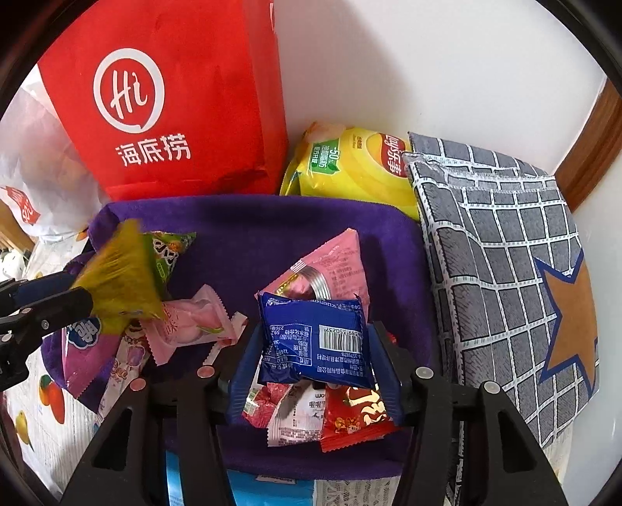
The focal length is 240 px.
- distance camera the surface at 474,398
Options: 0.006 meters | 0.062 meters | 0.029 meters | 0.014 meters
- 0.062 meters
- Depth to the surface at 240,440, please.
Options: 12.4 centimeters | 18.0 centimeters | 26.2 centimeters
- 12.4 centimeters
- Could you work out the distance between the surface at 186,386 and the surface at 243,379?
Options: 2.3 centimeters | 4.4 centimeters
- 2.3 centimeters
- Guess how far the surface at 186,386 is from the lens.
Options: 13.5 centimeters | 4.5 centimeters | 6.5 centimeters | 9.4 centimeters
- 6.5 centimeters
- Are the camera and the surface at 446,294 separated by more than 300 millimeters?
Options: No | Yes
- No
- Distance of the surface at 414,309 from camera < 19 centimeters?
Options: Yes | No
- Yes
